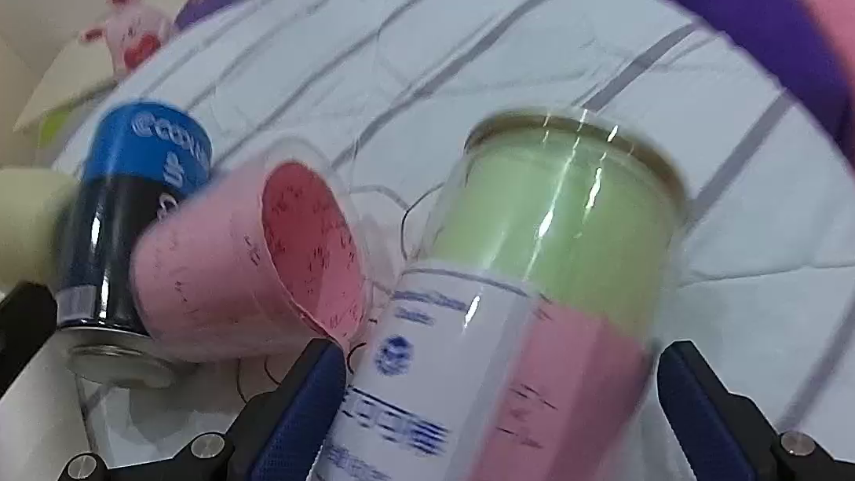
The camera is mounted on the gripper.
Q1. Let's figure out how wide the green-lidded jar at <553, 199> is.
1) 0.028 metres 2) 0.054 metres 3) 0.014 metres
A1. 2

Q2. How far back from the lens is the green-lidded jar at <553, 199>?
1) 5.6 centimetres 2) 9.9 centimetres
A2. 2

